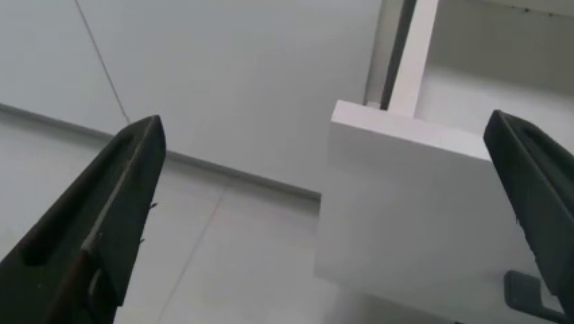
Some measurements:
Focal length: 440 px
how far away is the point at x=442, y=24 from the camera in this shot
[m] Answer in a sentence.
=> The point at x=442, y=24 sits about 0.572 meters away.
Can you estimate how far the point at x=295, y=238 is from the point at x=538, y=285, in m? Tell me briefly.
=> About 0.522 meters apart.
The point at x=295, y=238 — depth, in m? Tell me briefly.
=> 0.791 meters or so.
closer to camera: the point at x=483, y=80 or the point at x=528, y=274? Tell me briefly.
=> The point at x=528, y=274, it seems.
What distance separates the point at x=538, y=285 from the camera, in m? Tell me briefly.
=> About 0.296 meters from the camera.
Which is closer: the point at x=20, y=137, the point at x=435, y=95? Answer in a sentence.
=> The point at x=435, y=95 is nearer the lens.
